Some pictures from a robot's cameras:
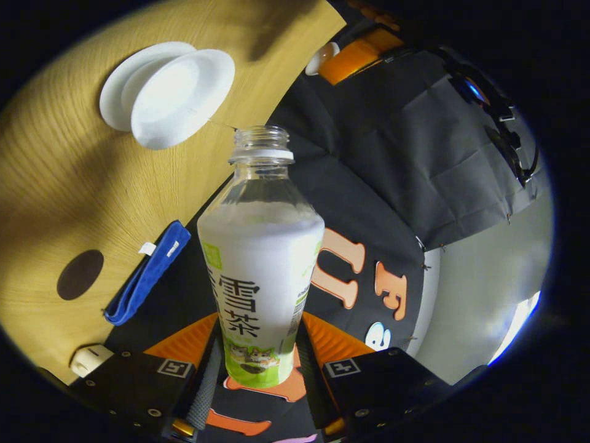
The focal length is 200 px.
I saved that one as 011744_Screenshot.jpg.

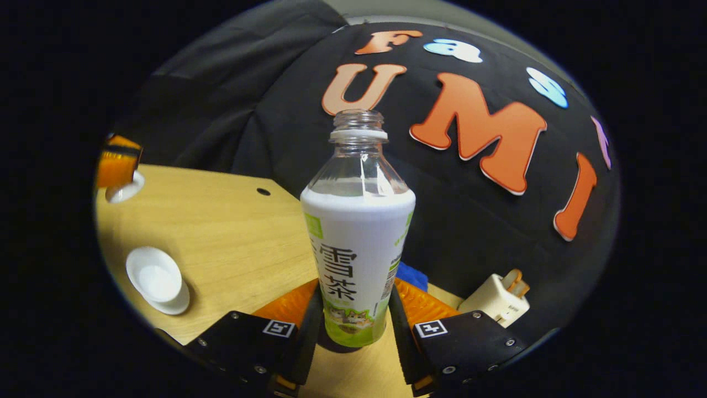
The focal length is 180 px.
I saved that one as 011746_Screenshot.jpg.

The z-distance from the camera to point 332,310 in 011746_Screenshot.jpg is 4 inches.
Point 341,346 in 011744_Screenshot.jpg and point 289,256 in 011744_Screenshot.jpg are 3 inches apart.
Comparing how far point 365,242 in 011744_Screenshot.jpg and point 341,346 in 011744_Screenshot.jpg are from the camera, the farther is point 365,242 in 011744_Screenshot.jpg.
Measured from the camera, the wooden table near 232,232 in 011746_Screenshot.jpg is 11 inches away.
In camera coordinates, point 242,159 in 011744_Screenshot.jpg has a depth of 3 inches.
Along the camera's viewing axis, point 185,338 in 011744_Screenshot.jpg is 3 inches out.
